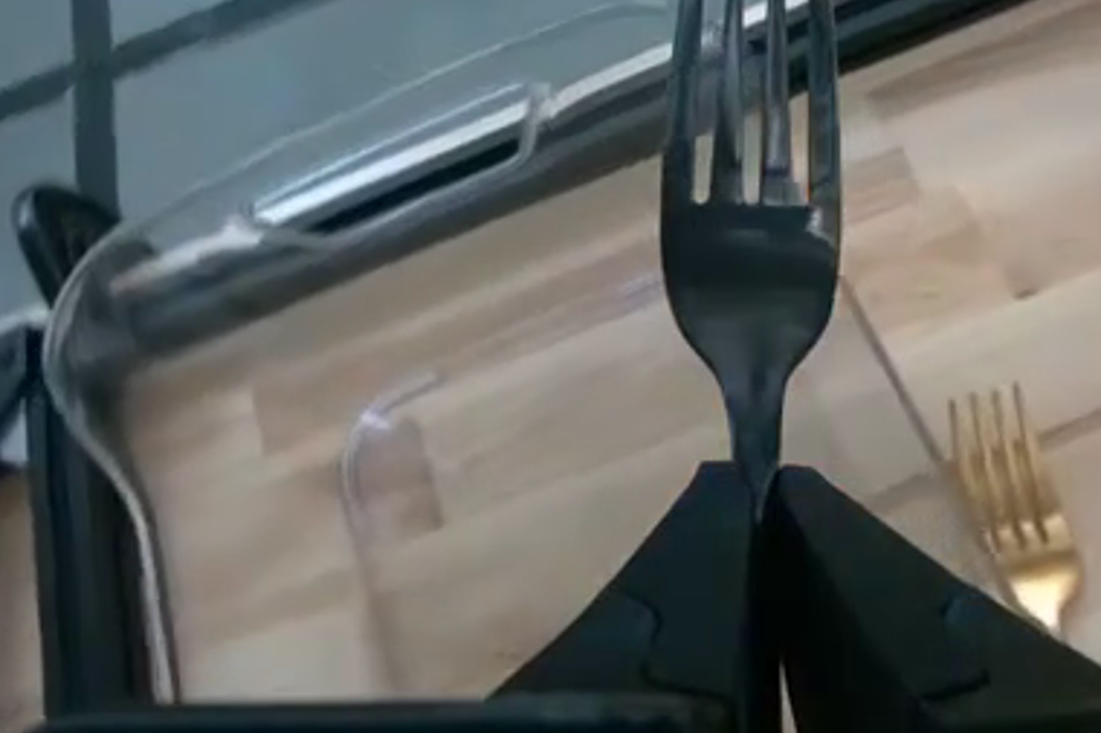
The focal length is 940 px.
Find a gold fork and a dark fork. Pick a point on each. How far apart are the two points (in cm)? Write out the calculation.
Gold fork: at (1009, 493), depth ~ 25.8 cm
Dark fork: at (746, 250), depth ~ 11.1 cm
Offset in the image plane ~ 9.9 cm
Depth offset = 25.8 - 11.1 = 14.7 cm
Straight-line distance = sqrt(offset in the image plane**2 + depth offset**2) = sqrt(9.9**2 + 14.7**2) = 17.7 cm
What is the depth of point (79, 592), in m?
0.279
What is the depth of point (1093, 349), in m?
0.270
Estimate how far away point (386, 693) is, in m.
0.272
